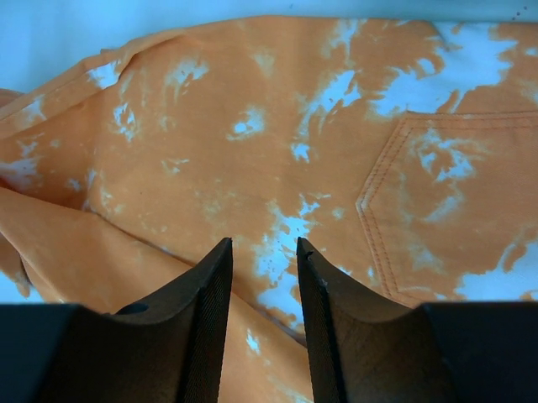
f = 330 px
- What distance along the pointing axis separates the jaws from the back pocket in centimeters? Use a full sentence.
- Along the gripper's pointing direction, the back pocket lies ahead of the fingertips by 5.4 centimeters.
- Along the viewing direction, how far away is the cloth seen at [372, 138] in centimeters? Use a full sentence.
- The range from the camera to the cloth seen at [372, 138] is 22.5 centimeters.
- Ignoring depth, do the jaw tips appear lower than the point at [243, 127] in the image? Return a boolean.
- True.
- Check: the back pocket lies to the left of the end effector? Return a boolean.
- False
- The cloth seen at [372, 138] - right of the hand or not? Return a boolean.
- True
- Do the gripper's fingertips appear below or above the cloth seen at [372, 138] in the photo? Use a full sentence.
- In the photo, the gripper's fingertips are below the cloth seen at [372, 138].
